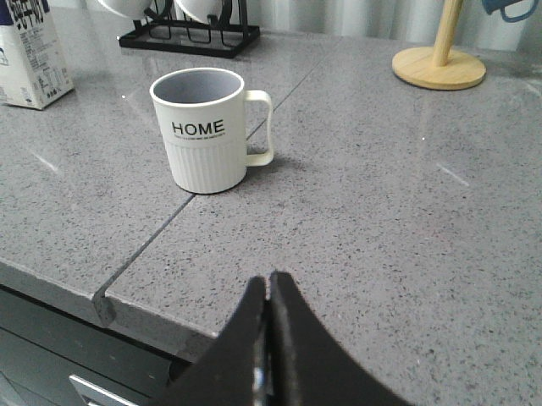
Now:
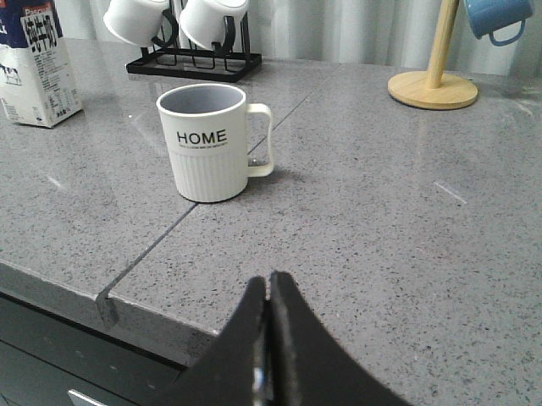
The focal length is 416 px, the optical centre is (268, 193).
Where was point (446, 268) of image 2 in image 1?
[450, 266]
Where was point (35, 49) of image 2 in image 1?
[20, 26]
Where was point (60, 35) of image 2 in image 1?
[47, 10]
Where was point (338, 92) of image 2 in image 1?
[340, 70]
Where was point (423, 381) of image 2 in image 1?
[426, 387]
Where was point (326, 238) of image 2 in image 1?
[327, 233]
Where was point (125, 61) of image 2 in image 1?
[118, 33]
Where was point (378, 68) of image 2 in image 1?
[382, 42]
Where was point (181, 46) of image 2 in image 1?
[175, 17]
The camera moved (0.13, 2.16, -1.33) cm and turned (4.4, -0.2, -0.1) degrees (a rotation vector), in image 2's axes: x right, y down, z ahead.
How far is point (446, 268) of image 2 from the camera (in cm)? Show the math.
Same point in image 1: (450, 266)
Lens distortion: small
With the camera's turn undone = (450, 266) rotated by (-4.4, 0.2, 0.1) degrees = (455, 300)
Parallax in y = 300 - 268 = 32 px
Pixels from centre = 300 - 193 = 107 px
Depth = (focal length × move down - pixels from centre × move ahead) / parallax = (416 × 2.16 - 107 × (-1.33)) / 32 = (898.56 - (-142.31)) / 32 = 1040.87 / 32 = 32.5 cm
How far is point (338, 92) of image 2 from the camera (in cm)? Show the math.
Same point in image 1: (340, 70)
Lens distortion: small
With the camera's turn undone = (340, 70) rotated by (-4.4, 0.2, 0.1) degrees = (340, 104)
Parallax in y = 104 - 92 = 12 px
Pixels from centre = 104 - 193 = -89 px
Depth = (focal length × move down - pixels from centre × move ahead) / parallax = (416 × 2.16 - (-89) × (-1.33)) / 12 = (898.56 - 118.37) / 12 = 780.19 / 12 = 65.0 cm
